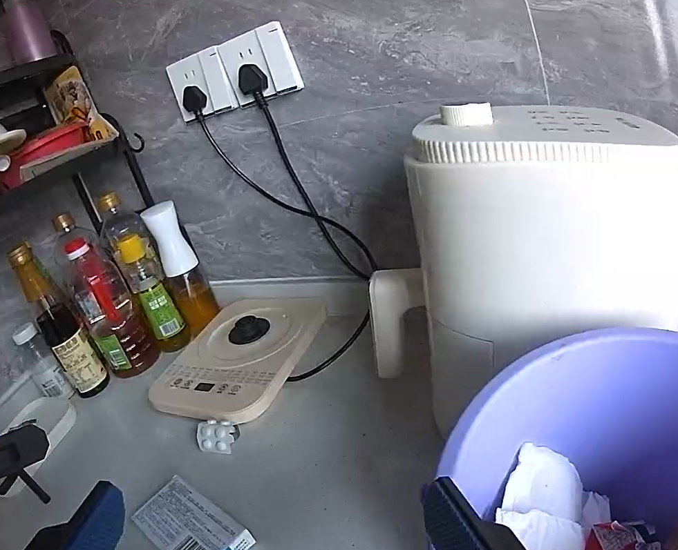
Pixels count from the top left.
nearest pick (the spot at [307, 308], the spot at [307, 32]) = The spot at [307, 32]
sensor-to-spot at [213, 167] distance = 55.8 cm
the spot at [413, 266] distance from the spot at [231, 334] = 25.4 cm
measured distance the spot at [213, 167] to the spot at [307, 32] = 23.1 cm
